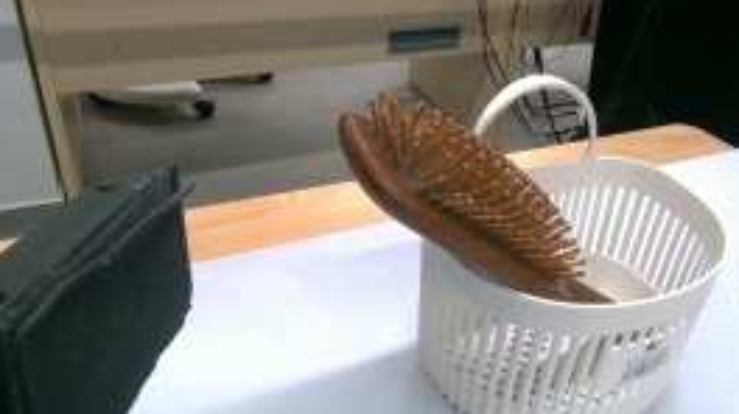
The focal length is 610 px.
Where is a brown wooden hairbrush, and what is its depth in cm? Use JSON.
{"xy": [435, 174], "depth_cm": 23.4}
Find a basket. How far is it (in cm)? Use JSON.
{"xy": [550, 370], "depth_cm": 27.6}
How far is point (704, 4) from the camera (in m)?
1.43
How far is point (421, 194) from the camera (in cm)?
22.9
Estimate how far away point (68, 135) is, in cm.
138.1
